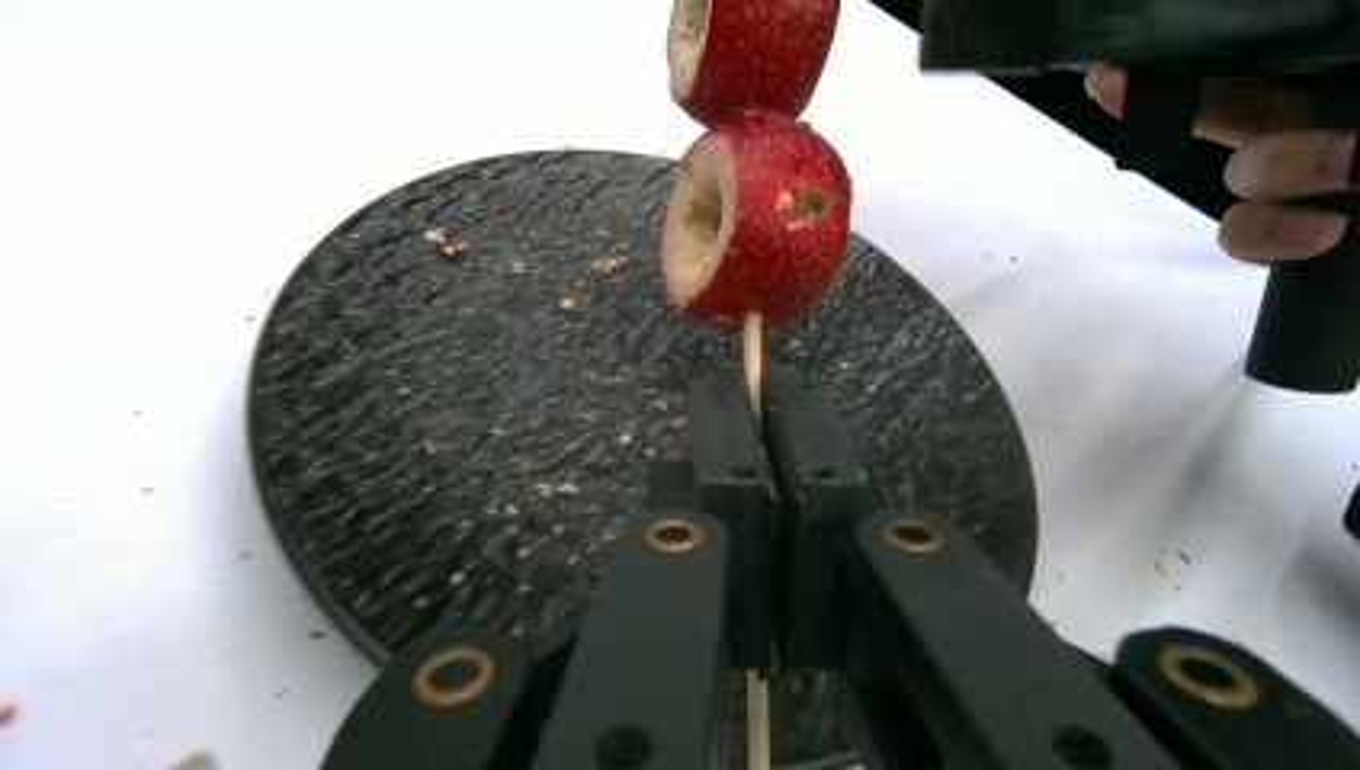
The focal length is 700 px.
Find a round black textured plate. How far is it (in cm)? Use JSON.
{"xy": [469, 376], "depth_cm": 18.5}
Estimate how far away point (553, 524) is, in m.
0.163
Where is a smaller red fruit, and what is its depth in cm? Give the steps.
Position in the image: (758, 216)
Edges: (750, 311), (765, 116)
Size in pixels = sqrt((765 - 750)^2 + (311 - 116)^2) = 196 px
True size: about 2.7 cm
Depth = focal length * true size / size in pixels = 700 * 2.7 / 196 = 9.6 cm
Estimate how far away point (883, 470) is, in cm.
19.8
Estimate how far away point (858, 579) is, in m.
0.071
